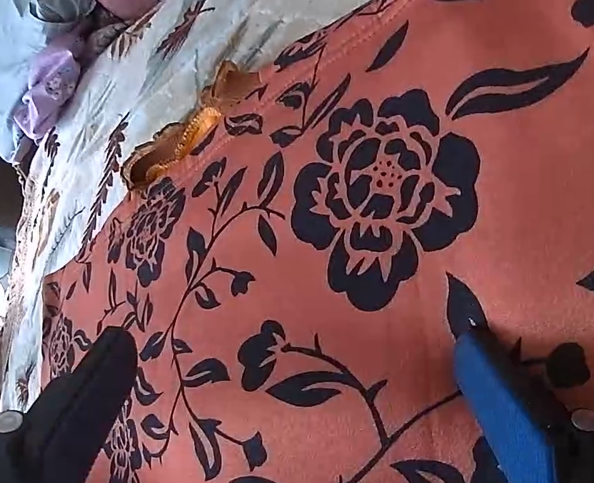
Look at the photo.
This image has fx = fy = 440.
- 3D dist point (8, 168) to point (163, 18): 39.9 in
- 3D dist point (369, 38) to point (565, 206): 4.4 in
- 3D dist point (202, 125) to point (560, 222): 9.7 in
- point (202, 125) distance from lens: 11.3 in
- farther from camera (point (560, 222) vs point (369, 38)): point (369, 38)
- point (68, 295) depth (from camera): 14.0 in
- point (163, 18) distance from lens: 19.8 in
